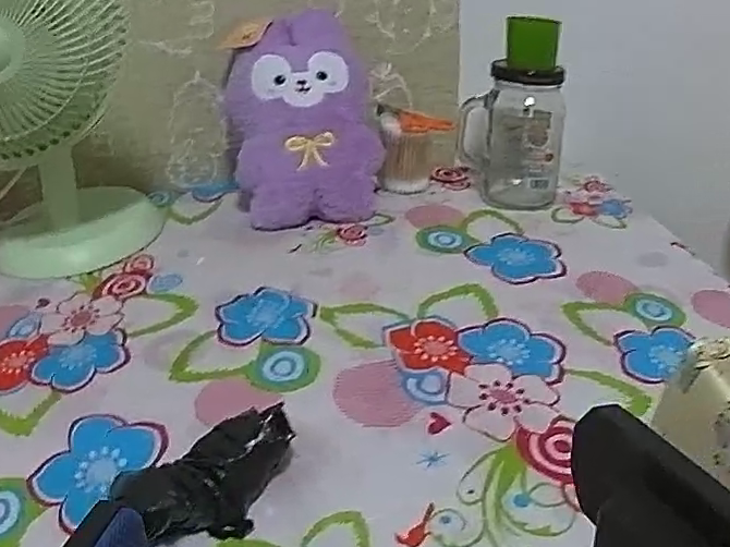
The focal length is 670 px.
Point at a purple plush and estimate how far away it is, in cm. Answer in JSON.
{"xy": [295, 135], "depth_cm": 58.6}
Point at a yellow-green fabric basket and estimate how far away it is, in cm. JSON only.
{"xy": [715, 397], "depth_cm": 25.5}
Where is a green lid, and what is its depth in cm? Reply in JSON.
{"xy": [534, 44], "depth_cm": 57.9}
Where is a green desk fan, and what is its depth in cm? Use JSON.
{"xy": [0, 74], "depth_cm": 39.8}
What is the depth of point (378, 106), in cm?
71.2
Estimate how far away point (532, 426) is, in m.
0.385
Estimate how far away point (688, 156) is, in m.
0.832
